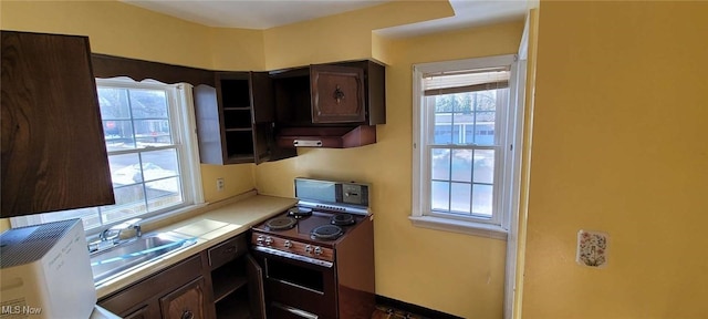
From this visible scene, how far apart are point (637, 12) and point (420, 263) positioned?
6.41 feet

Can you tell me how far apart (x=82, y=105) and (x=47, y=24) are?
36.2 inches

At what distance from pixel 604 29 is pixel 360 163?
1.73 metres

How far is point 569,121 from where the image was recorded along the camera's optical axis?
91 cm

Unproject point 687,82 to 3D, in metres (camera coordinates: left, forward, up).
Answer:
(-0.96, 0.79, 0.22)

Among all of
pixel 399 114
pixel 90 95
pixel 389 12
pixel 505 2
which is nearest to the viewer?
pixel 90 95

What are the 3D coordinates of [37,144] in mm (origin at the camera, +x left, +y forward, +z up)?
(1094, 951, 52)

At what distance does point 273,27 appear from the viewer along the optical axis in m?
2.28

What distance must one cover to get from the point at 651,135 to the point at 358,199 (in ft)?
5.75

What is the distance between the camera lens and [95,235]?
177 cm

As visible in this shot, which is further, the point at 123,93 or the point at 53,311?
the point at 123,93

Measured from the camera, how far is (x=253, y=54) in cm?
233

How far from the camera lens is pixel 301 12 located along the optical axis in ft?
6.47

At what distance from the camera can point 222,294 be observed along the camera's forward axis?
1980 millimetres

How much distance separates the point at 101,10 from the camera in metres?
1.65

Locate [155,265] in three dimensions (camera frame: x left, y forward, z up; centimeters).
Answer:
(110, 152, -58)

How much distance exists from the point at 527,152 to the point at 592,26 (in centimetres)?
48

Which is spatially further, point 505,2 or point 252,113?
point 252,113

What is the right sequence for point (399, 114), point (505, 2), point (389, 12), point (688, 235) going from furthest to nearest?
1. point (399, 114)
2. point (389, 12)
3. point (505, 2)
4. point (688, 235)

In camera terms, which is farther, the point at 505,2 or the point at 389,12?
the point at 389,12

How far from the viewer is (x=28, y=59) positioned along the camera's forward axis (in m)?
0.92

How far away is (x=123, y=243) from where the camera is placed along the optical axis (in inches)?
70.9

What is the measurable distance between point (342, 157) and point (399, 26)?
3.72 ft
